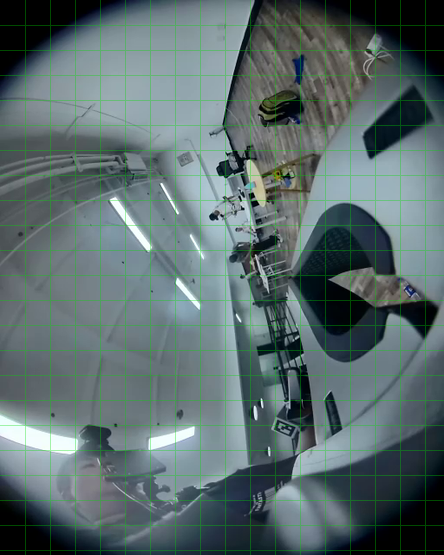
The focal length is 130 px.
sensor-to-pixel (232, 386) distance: 3.22 m.
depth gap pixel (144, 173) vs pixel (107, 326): 0.95 m.
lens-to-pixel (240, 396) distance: 2.93 m.
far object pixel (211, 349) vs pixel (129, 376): Pixel (211, 349).
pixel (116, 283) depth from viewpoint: 2.52 m.
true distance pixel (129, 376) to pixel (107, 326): 1.20 m.
